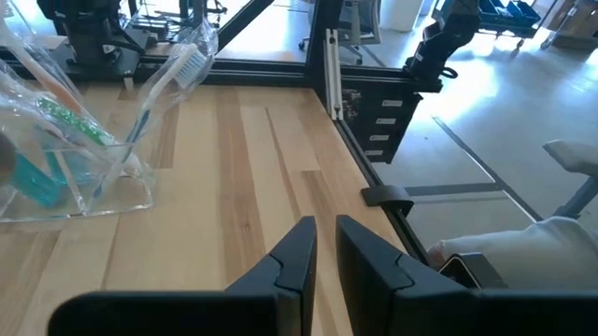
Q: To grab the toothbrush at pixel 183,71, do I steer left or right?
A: left
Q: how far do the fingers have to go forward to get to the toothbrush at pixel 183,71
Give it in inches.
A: 5.4
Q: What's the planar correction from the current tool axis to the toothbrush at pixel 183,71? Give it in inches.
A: 3.8 left and 1.9 up
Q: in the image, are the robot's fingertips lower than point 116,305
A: no
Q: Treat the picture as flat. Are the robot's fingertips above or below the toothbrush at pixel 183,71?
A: below
